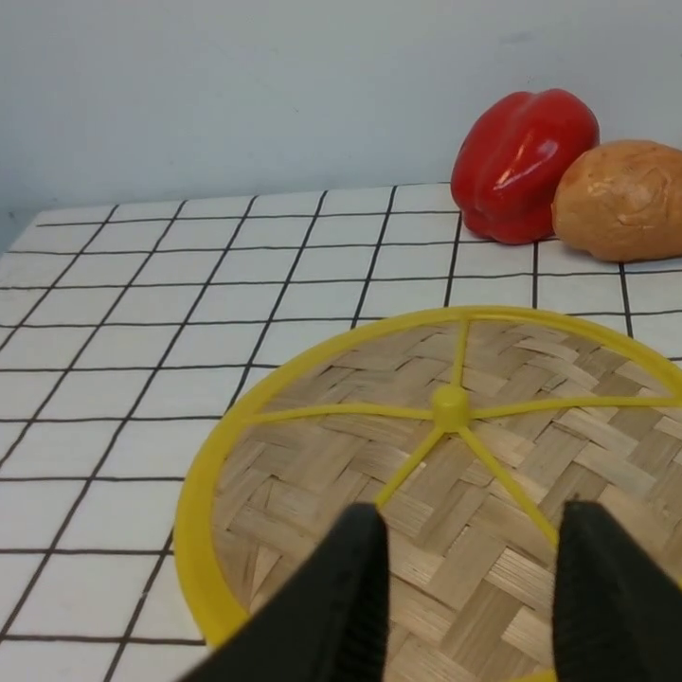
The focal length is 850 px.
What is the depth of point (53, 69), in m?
0.52
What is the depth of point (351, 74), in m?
0.52
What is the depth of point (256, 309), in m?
0.46
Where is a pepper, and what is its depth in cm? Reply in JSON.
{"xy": [532, 134], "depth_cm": 45.5}
